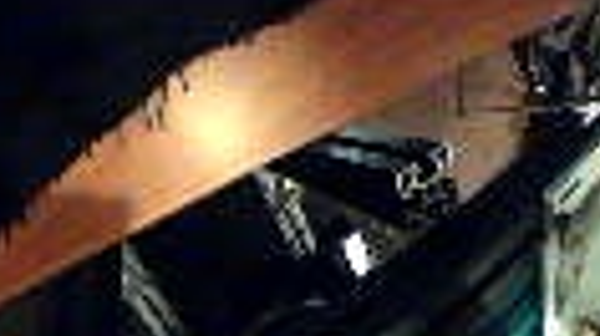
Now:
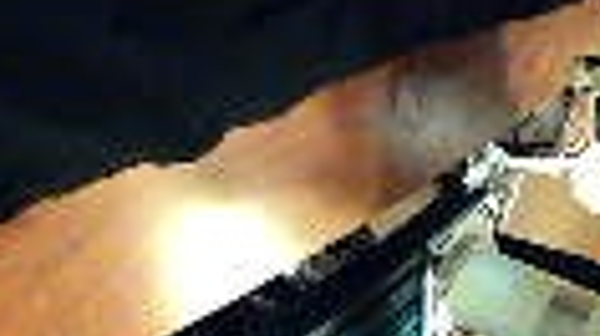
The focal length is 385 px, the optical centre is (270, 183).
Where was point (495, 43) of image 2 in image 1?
out of view
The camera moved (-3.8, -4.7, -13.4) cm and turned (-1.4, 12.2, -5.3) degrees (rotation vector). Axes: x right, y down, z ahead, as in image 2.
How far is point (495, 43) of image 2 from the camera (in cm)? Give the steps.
Match in image 1: out of view, so can't triangulate
Depth by eye ~ 25.8 cm
